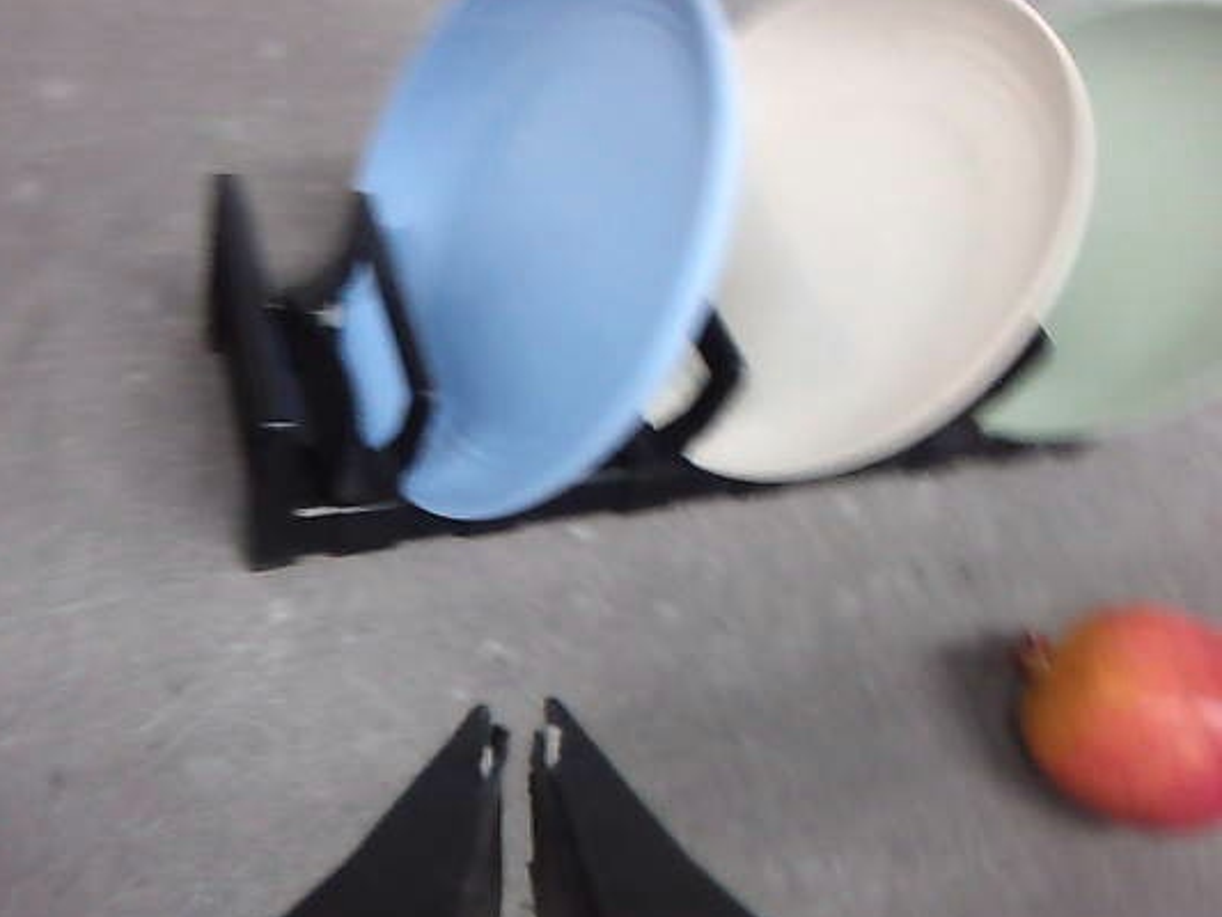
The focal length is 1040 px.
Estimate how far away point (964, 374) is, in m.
0.362
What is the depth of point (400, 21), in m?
0.615
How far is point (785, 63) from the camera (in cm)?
43.9
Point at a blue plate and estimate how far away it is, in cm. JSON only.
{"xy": [558, 214], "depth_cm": 36.9}
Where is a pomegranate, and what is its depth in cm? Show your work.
Location: (1129, 716)
Edges: (1119, 606), (1119, 824)
Apparent span = 824 − 606 = 218 px
Real span ≈ 7.7 cm
Distance = focal length × real span ÷ apparent span = 1040 × 7.7 ÷ 218 = 36.7 cm
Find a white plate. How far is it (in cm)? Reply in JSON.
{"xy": [902, 214], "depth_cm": 40.4}
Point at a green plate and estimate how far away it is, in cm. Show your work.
Location: (1154, 239)
Edges: (1098, 12), (1098, 427)
Apparent span = 427 − 12 = 415 px
Real span ≈ 19.2 cm
Distance = focal length × real span ÷ apparent span = 1040 × 19.2 ÷ 415 = 48.1 cm
